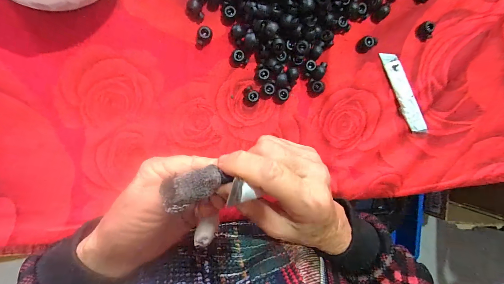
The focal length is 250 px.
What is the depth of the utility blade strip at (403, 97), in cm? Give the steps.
Edges: (386, 53), (419, 133)
Actual size ≈ 10.1 cm
Size in the image = sqrt((419 - 386)^2 + (133 - 53)^2) = 87 px
Depth = focal length * actual size / size in the image = 250 * 10.1 / 87 = 29.0 cm
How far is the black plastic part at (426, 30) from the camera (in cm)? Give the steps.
Edges: (424, 21), (424, 41)
Actual size ≈ 2.4 cm
Size in the image = 41 - 21 = 20 px
Depth = focal length * actual size / size in the image = 250 * 2.4 / 20 = 30.0 cm
